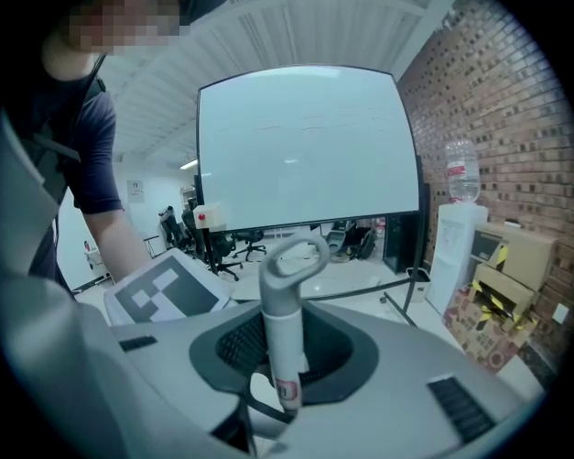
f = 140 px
Prompt: Tell me the distance from the viewpoint to pixel (237, 109).
Response: approx. 0.55 m

Prompt: Report the depth difference of pixel (181, 193) with respect to pixel (281, 103).
Response: approx. 3.37 m

Prompt: How far off is pixel (410, 257) from whoever took this picture?
Response: approx. 1.28 m

Prompt: How far is pixel (200, 154) from where the picture was taken?
Response: approx. 0.61 m

Prompt: Looking at this photo, what's the depth of pixel (229, 260)?
Response: approx. 2.41 m

